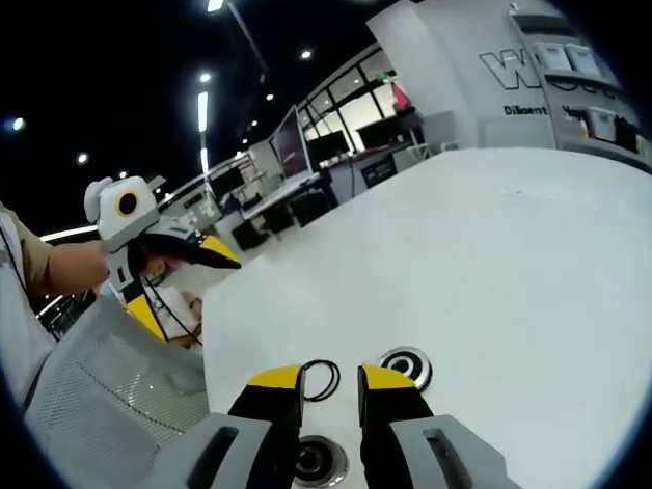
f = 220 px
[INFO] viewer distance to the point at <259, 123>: 394 cm.
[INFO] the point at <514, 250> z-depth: 19 cm.
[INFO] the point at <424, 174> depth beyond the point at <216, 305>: 24 cm.
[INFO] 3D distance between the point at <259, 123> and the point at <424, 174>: 439 cm.
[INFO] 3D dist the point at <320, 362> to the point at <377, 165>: 211 cm.
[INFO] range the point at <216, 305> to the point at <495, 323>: 46 cm.
